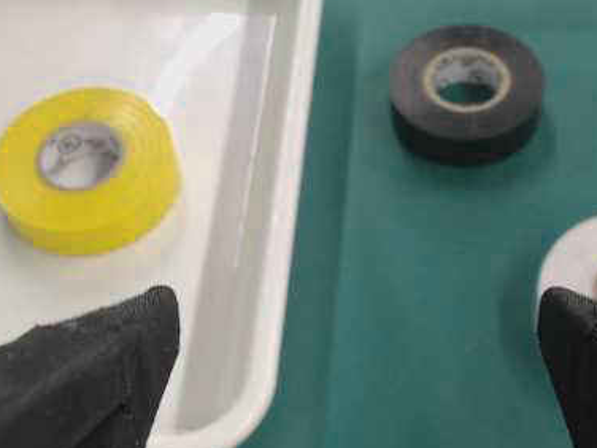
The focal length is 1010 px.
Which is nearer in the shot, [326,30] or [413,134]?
[413,134]

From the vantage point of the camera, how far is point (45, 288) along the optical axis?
412mm

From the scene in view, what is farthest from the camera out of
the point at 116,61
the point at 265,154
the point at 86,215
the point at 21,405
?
the point at 116,61

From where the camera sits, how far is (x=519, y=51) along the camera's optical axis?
1.454ft

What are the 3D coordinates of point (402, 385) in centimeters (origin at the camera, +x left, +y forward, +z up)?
(-3.9, 37.6, -6.0)

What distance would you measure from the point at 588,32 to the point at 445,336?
17.6cm

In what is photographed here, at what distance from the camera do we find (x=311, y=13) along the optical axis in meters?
0.436

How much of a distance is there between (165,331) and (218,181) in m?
0.280

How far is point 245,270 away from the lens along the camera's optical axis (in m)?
0.405

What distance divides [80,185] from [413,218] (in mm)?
140

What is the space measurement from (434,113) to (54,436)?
332mm

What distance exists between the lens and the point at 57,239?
407 millimetres

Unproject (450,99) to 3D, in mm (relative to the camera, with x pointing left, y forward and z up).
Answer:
(-68, 454, 56)

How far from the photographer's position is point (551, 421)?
36.2cm

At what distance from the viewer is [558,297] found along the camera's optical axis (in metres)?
0.154

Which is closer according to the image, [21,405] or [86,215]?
[21,405]

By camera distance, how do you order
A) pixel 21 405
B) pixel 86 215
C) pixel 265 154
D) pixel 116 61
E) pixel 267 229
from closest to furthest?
pixel 21 405
pixel 267 229
pixel 86 215
pixel 265 154
pixel 116 61

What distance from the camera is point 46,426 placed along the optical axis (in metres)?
0.112

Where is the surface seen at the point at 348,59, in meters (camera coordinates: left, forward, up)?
(-0.023, 0.474, 0.076)

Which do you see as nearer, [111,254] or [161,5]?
[111,254]

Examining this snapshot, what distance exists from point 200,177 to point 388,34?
11.7 centimetres

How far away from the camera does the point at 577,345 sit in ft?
0.467

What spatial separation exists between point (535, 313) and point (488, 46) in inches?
5.03
